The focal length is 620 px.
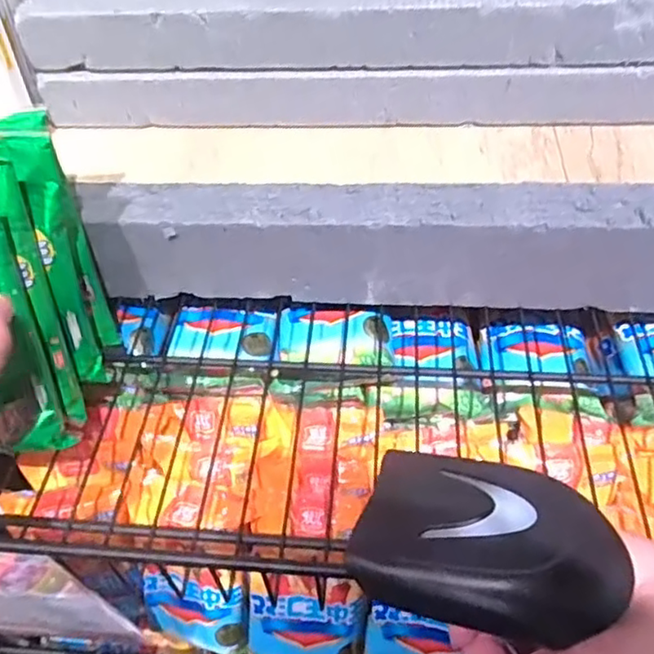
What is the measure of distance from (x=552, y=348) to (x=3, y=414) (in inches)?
18.02

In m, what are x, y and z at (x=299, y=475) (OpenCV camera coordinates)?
(-0.024, 0.133, 0.553)

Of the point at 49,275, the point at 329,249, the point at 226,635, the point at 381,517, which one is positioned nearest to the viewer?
the point at 381,517

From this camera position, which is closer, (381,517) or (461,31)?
(381,517)

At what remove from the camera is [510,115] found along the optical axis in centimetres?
53.3

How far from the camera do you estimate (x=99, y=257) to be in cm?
52.9

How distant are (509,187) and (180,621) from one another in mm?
487

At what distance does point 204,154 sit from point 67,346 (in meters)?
0.20

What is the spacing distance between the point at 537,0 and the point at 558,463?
1.207ft

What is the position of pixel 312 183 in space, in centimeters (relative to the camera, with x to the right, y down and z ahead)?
(-1.1, -11.6, 49.8)

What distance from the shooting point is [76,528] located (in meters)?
0.43

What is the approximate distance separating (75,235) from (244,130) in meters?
0.17

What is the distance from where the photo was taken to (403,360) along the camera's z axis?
0.58 metres

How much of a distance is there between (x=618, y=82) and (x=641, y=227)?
0.450 feet

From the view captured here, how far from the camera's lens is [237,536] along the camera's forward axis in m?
0.42

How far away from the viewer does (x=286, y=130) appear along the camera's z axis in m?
0.55

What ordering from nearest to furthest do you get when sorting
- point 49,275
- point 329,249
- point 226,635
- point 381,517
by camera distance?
point 381,517, point 49,275, point 329,249, point 226,635

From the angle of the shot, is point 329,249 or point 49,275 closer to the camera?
point 49,275

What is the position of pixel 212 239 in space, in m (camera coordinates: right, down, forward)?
(-0.092, -0.070, 0.496)

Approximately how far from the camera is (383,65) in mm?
505

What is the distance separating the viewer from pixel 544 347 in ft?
1.88

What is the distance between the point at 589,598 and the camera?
211 millimetres
